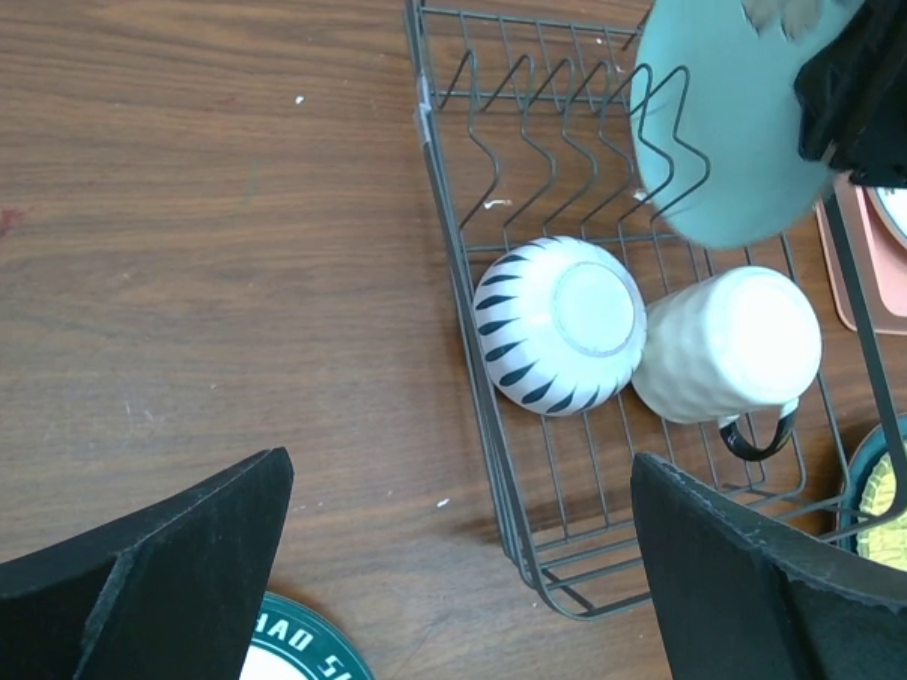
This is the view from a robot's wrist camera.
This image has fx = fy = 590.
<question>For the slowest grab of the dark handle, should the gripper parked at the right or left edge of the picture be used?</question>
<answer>left</answer>
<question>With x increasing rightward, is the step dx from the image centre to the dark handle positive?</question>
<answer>yes</answer>
